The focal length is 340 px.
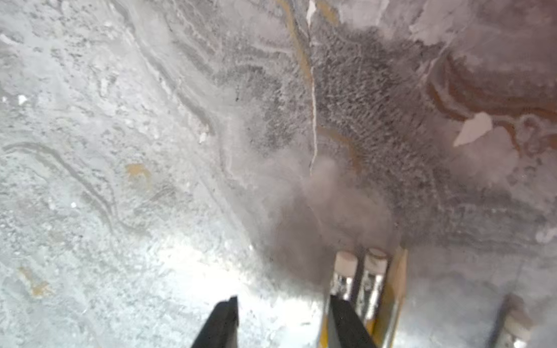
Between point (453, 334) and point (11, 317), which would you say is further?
point (11, 317)

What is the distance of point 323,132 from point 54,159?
0.330 feet

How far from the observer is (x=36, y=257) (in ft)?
0.453

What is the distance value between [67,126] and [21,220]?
0.132ft

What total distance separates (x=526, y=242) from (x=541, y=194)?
0.015m

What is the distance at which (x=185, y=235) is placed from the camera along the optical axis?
126 millimetres

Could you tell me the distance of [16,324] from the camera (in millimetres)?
146

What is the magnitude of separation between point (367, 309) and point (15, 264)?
13.5cm

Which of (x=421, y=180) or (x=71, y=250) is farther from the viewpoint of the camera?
(x=71, y=250)

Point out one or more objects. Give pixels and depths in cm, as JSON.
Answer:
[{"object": "yellow pencils", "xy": [372, 287], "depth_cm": 11.9}]

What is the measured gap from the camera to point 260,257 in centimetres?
12.3

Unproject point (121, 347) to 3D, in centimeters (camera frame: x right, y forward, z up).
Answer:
(-6.0, 14.0, -6.0)

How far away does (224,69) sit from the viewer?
112 millimetres

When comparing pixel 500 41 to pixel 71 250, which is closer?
pixel 500 41

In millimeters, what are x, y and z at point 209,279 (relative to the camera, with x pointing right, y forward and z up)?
(-25, 128, -34)

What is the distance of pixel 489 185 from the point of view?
0.107 meters

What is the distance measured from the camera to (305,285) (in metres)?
0.123

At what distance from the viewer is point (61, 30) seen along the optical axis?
4.66 inches
